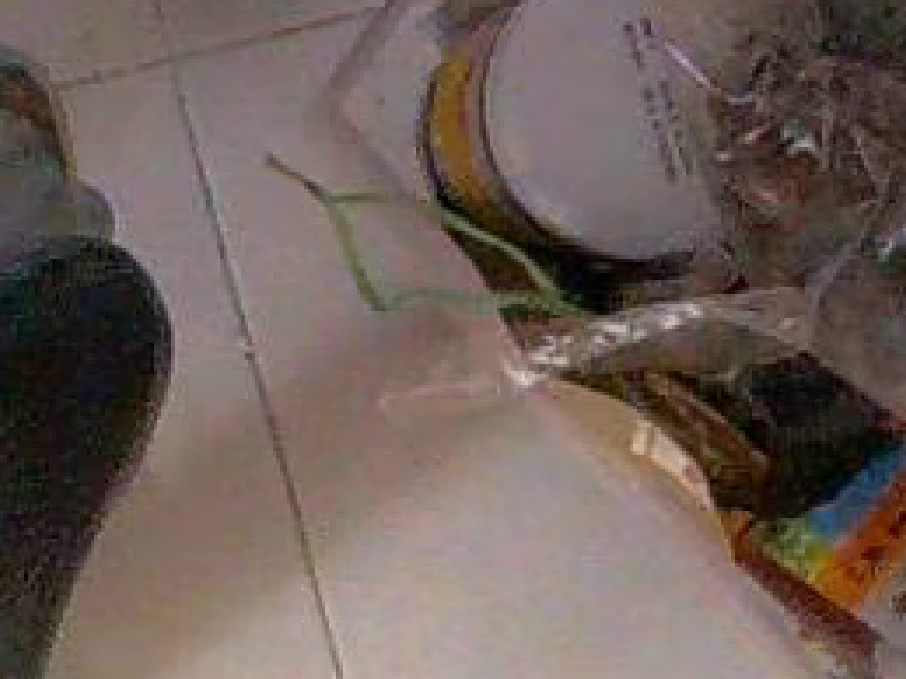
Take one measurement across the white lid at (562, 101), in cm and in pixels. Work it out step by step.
True span ≈ 4.9 cm
Opposite edges: (484, 99), (679, 104)
Apparent span = √((679 - 484)² + (104 - 99)²) = 195 px
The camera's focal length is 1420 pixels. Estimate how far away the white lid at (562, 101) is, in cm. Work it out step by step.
Depth = focal length × true span / apparent span = 1420 × 4.9 / 195 = 35.7 cm
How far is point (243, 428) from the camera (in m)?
0.538
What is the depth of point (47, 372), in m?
0.085
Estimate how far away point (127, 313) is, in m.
0.101
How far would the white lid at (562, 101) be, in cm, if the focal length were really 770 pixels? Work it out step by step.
Depth = focal length × true span / apparent span = 770 × 4.9 / 195 = 19.3 cm
